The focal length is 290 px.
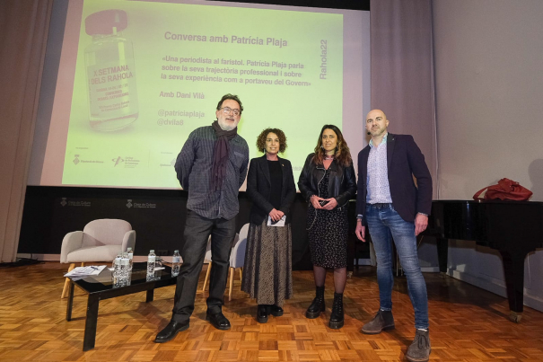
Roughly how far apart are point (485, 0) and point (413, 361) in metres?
4.15

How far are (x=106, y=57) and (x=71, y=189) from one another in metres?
2.06

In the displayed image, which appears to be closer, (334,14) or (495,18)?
(495,18)

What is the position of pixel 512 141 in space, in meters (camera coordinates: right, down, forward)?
(2.54, -0.42, 3.02)

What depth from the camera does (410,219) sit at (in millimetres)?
1769

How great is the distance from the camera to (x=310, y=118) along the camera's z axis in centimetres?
422

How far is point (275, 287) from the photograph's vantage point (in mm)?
2207

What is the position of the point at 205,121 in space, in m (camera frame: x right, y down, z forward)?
(-0.95, -0.85, 4.13)

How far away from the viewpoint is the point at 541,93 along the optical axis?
2713 mm

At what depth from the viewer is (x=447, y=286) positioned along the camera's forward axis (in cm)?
341

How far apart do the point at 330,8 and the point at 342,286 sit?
14.2 feet

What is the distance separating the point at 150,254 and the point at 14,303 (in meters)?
1.27

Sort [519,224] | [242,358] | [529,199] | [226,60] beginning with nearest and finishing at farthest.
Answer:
[242,358]
[519,224]
[529,199]
[226,60]

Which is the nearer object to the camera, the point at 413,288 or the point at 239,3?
the point at 413,288

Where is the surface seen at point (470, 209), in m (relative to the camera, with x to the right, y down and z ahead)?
(1.57, 0.23, 2.26)

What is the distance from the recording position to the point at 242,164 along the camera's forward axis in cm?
223

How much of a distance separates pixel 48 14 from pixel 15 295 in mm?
3984

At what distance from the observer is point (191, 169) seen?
2.05m

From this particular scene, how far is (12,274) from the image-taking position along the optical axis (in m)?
3.53

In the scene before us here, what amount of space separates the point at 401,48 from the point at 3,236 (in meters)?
6.59

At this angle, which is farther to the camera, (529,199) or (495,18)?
(495,18)

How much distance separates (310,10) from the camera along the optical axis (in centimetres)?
446

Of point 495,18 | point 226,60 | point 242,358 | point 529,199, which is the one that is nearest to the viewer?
point 242,358
